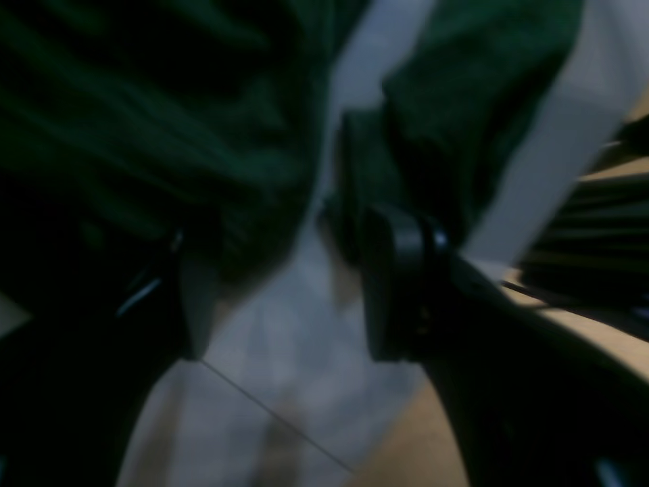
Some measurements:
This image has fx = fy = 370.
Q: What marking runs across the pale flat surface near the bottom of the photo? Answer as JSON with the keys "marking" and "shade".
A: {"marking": "thin straight line", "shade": "dark"}
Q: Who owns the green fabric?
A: The photo can't show who owns the green fabric.
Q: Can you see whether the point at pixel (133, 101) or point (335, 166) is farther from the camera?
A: Point (335, 166)
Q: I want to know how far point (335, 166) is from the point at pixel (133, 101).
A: 0.084m
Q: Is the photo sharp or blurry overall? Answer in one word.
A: Blurry
